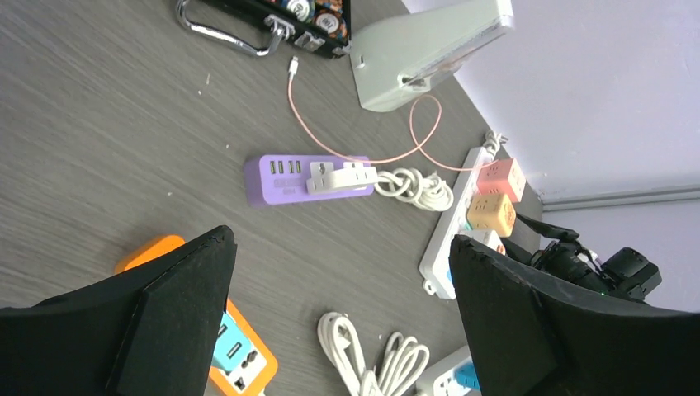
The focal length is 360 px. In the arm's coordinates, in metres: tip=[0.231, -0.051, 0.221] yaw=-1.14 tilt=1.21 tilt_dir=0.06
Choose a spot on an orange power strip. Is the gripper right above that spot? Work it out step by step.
Orange power strip: pixel (256, 375)
Where the gripper would land: (168, 255)
Error right in the picture ~ 0.072 m
Error up in the picture ~ -0.104 m
Picture right, in the arm's axes = (cos(yaw), sin(yaw)) = (cos(-1.14), sin(-1.14)) = (0.418, -0.909)
Picture up, in the arm's axes = (-sin(yaw), cos(yaw)) = (0.909, 0.418)
Move = error right * picture right + error up * picture up = 0.072 * (0.418, -0.909) + (-0.104) * (0.909, 0.418) = (-0.064, -0.109) m
Goal = tip + move = (0.231, -0.051) + (-0.064, -0.109) = (0.167, -0.160) m
Length of the move = sqrt((-0.064)**2 + (-0.109)**2) = 0.126 m
Lined up (within 0.02 m)? 0.126 >= 0.02, so no
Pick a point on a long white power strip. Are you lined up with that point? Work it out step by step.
Long white power strip: pixel (433, 267)
Where the gripper would land: (168, 255)
Error right in the picture ~ 0.359 m
Error up in the picture ~ -0.011 m
Picture right, in the arm's axes = (cos(yaw), sin(yaw)) = (cos(-1.14), sin(-1.14)) = (0.418, -0.909)
Picture up, in the arm's axes = (-sin(yaw), cos(yaw)) = (0.909, 0.418)
Move = error right * picture right + error up * picture up = 0.359 * (0.418, -0.909) + (-0.011) * (0.909, 0.418) = (0.140, -0.331) m
Goal = tip + move = (0.231, -0.051) + (0.140, -0.331) = (0.371, -0.382) m
Length of the move = sqrt(0.140**2 + (-0.331)**2) = 0.359 m
Lined up (within 0.02 m)? 0.359 >= 0.02, so no
